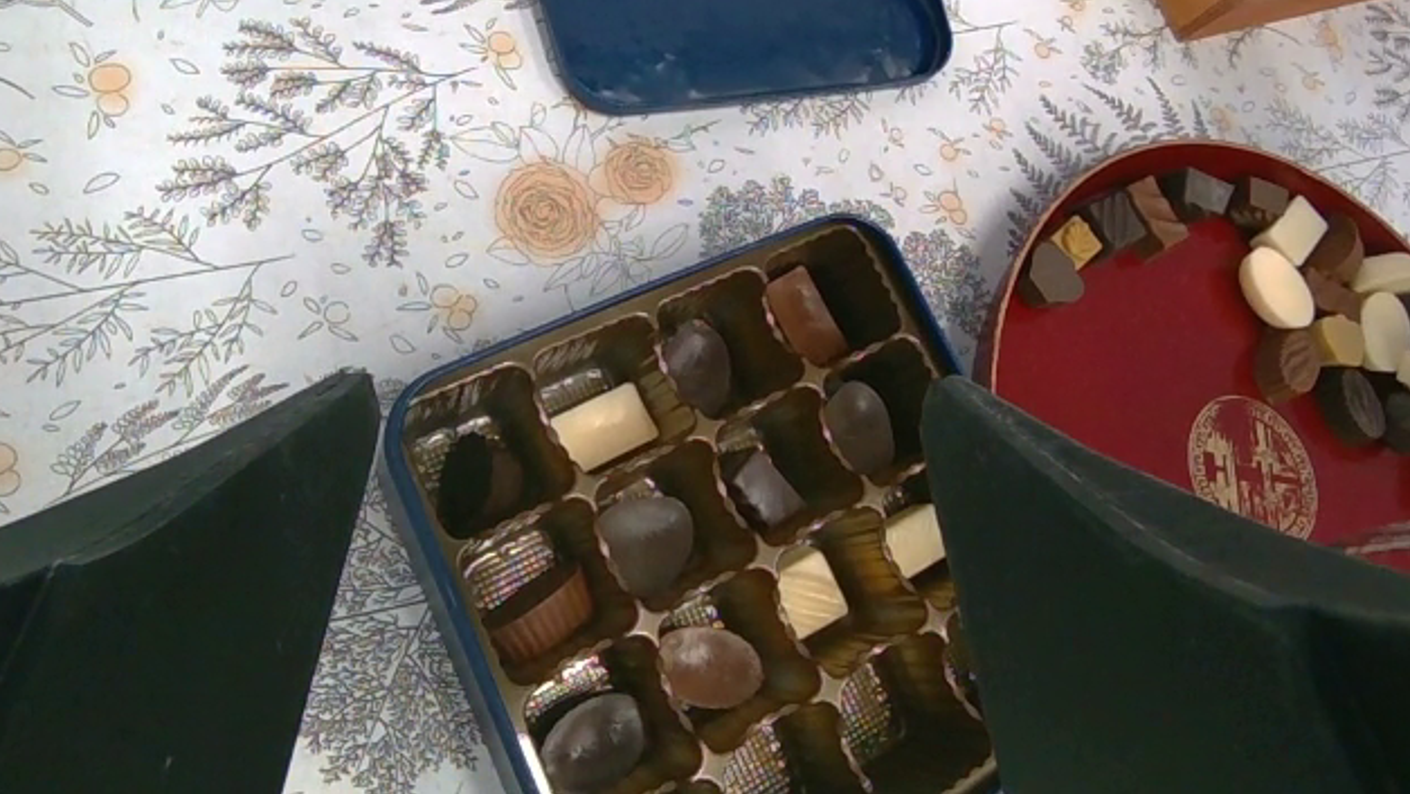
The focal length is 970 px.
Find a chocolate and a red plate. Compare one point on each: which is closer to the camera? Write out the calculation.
Chocolate: at (709, 657), depth ≈ 30.9 cm
Red plate: at (1125, 365), depth ≈ 41.8 cm
Depths: 30.9 < 41.8
Closer to the camera: chocolate
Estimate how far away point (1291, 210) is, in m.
0.459
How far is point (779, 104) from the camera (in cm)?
41.1
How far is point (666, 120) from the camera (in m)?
0.391
